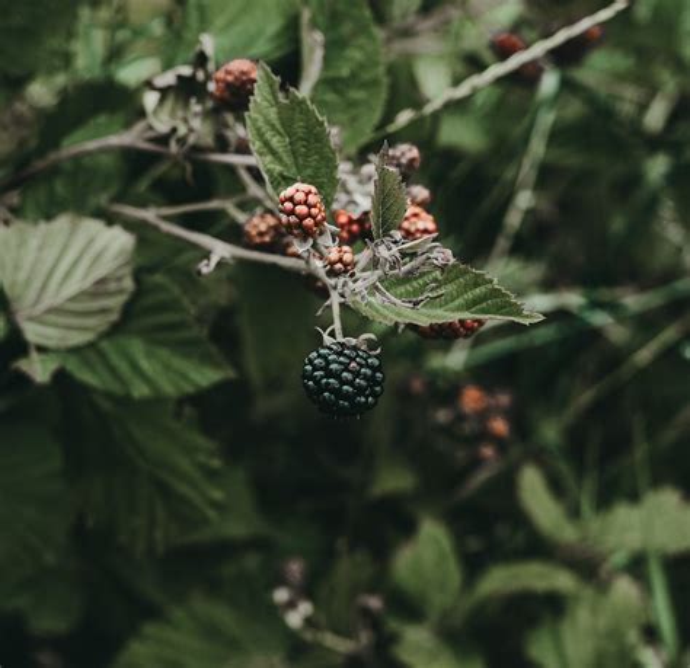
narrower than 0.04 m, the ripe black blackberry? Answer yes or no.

Yes.

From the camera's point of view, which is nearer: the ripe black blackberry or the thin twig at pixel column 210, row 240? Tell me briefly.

The ripe black blackberry is nearer.

